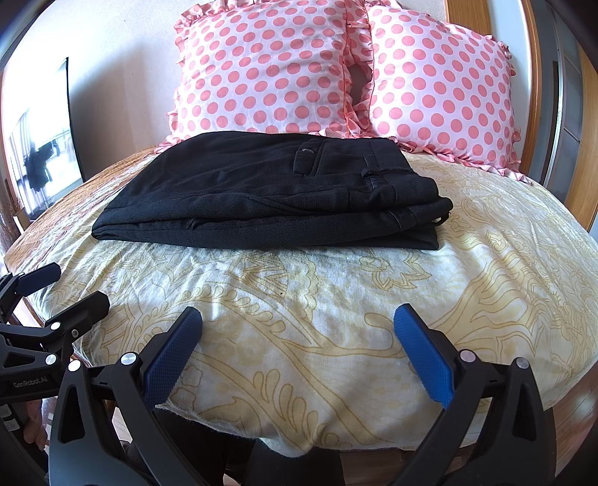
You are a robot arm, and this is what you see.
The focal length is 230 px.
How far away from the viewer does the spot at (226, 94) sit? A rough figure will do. 41 centimetres.
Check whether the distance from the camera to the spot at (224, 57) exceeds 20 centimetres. Yes.
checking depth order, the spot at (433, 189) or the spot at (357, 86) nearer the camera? The spot at (433, 189).
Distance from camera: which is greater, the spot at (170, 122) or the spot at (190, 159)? The spot at (170, 122).
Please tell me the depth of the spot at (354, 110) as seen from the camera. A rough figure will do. 47 centimetres.
